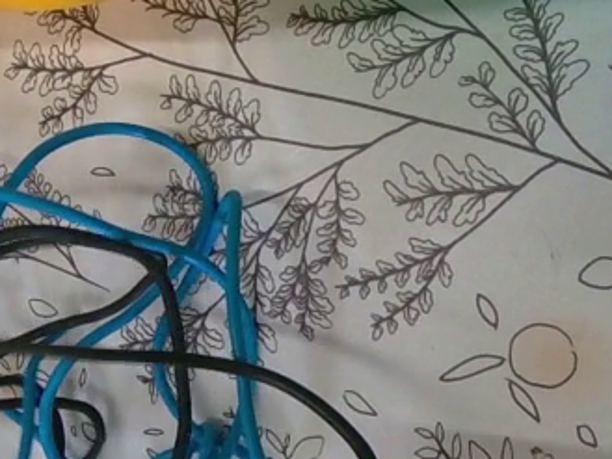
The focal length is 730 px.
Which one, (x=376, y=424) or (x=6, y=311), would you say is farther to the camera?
(x=6, y=311)

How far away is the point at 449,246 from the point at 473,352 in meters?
0.015

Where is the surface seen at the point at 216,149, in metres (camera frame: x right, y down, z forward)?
(-0.014, -0.013, 0.117)

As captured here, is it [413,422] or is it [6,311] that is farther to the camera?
[6,311]

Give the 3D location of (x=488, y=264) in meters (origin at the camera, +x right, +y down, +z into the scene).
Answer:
(0.025, 0.005, 0.098)

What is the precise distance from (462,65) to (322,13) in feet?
0.076

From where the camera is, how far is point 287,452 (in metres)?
0.112

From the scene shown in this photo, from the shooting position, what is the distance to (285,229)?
0.112 m

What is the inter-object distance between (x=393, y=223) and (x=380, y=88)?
0.020m

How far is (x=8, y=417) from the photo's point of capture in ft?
0.447

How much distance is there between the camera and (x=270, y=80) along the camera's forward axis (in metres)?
0.112

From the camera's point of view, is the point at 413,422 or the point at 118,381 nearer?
the point at 413,422

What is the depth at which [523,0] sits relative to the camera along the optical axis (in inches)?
3.77

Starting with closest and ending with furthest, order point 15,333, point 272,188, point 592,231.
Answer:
point 592,231
point 272,188
point 15,333

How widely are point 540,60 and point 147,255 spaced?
0.219 feet

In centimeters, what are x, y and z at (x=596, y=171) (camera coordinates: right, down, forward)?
(3.8, -0.8, 9.2)

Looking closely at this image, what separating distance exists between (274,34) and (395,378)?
0.180ft

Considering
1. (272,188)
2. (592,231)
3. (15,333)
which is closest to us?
(592,231)

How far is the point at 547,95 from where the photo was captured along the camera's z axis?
9.5cm

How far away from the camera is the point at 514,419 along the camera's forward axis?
0.097m

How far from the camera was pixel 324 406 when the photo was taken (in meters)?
0.105

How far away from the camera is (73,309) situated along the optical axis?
130mm

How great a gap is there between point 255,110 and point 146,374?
0.047 meters
